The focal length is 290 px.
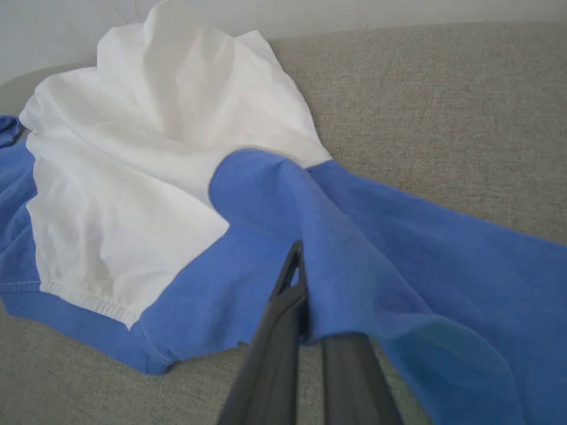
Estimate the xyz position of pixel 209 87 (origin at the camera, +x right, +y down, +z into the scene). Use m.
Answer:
(-0.059, -0.102, 0.241)

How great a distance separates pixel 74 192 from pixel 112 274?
86 millimetres

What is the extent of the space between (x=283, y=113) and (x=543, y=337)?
0.194 meters

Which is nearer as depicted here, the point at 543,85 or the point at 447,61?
the point at 543,85

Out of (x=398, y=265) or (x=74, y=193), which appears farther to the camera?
(x=74, y=193)

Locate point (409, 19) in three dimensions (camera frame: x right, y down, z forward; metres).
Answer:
(0.152, -0.234, 0.335)

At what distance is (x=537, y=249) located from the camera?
0.124 m

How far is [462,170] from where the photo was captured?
0.516ft

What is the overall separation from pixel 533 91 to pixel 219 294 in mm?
230

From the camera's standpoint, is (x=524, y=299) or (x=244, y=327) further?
(x=244, y=327)

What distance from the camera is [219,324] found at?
0.514 ft

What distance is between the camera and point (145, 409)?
0.523ft

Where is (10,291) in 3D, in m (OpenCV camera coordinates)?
(-0.203, 0.059, 0.227)

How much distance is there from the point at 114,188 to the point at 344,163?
16.8 cm

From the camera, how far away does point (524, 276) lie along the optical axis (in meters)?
0.121

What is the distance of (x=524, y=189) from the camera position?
14.2 centimetres

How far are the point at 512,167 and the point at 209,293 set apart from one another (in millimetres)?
182

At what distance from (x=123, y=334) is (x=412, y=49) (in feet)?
0.939

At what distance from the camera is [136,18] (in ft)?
1.515

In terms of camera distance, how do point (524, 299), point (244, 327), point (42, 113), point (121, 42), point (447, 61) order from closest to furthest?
point (524, 299), point (244, 327), point (447, 61), point (121, 42), point (42, 113)

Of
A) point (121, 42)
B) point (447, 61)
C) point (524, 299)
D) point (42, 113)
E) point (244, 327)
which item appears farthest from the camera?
point (42, 113)

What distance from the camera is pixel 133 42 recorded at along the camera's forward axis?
0.237 metres

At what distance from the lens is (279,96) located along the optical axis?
21.7 cm
